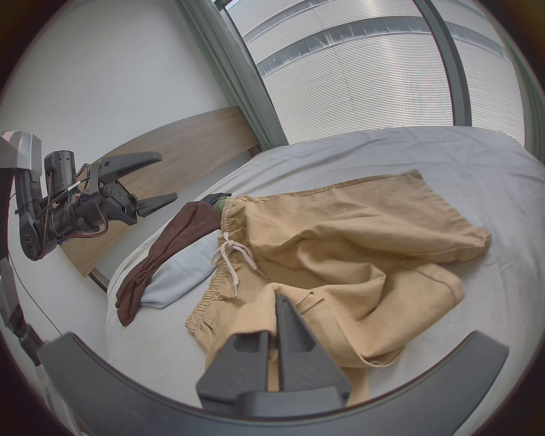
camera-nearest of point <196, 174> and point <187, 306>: point <187, 306>
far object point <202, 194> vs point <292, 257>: point <202, 194>
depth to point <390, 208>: 20.3 cm
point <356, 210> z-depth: 22.0 cm
